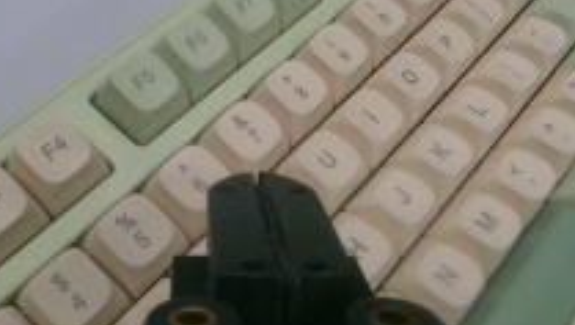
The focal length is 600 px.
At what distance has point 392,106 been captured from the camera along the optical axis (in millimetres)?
164

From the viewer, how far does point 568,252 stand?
0.15m

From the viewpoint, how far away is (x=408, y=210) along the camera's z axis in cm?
14.8

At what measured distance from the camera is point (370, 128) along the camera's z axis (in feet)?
0.52

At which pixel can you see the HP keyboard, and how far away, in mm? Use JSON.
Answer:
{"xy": [493, 92], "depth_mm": 177}

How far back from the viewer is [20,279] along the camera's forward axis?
12.1cm

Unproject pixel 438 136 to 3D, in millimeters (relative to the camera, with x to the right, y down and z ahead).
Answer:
(38, -7, 163)

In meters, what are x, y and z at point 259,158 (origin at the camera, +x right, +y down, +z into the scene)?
(-0.007, -0.001, 0.145)

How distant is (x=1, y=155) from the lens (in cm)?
13.4

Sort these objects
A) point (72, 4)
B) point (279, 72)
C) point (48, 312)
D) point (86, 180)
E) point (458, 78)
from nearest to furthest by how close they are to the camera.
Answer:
point (48, 312) < point (86, 180) < point (279, 72) < point (458, 78) < point (72, 4)

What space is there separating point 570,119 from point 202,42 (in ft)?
0.33

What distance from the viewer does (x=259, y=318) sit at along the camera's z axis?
0.07 m

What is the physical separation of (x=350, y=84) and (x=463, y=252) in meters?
0.05

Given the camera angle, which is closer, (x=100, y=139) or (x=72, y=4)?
(x=100, y=139)

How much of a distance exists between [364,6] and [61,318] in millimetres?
119

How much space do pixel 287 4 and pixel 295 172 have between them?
0.175ft

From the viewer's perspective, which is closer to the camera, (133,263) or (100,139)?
(133,263)

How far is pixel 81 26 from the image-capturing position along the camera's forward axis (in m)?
0.20
